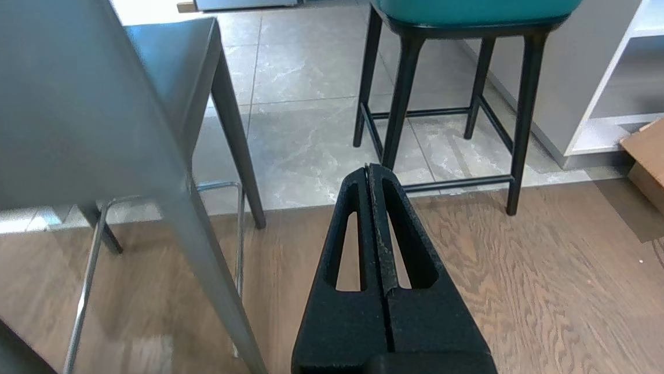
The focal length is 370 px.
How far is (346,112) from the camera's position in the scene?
4.919ft

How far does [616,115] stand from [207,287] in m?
1.371

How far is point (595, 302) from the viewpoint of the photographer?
0.874 meters

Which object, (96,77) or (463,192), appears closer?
(96,77)

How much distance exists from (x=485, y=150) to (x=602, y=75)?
16.73 inches

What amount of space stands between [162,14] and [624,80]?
96.53 inches

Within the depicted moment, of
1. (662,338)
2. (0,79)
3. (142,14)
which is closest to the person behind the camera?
(0,79)

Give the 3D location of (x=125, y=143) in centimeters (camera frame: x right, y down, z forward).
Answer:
(-19.1, -4.0, 34.6)

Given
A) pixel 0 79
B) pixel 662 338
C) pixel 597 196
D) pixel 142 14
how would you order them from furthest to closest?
pixel 142 14, pixel 597 196, pixel 662 338, pixel 0 79

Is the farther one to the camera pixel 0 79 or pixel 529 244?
pixel 529 244

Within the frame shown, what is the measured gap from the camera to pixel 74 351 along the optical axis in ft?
2.308

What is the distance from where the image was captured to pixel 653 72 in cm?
132.5

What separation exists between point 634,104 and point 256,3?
2054mm

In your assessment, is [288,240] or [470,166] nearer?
[288,240]

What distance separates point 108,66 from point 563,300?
1.016 metres

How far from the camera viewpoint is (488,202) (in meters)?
1.117

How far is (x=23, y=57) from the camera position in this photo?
28.2cm

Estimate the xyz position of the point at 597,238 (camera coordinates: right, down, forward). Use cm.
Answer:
(73.9, 14.2, 100.9)

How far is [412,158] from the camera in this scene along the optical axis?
127.7 centimetres

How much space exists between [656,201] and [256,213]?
1.174 m

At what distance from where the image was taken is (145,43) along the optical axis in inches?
23.29

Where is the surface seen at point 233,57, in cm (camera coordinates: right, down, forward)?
(-50.1, -65.7, 189.4)

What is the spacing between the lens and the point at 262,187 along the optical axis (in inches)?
47.25
